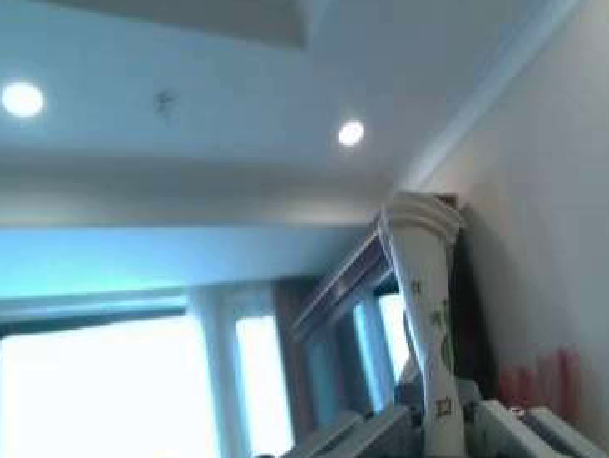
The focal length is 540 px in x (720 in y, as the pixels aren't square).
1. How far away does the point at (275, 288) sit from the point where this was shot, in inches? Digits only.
185.7
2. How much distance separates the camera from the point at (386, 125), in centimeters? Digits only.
325.8
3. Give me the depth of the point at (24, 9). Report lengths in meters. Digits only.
2.196
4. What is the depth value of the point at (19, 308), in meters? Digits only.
4.057
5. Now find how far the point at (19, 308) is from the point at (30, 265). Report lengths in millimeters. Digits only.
924
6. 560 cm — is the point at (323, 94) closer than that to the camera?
yep
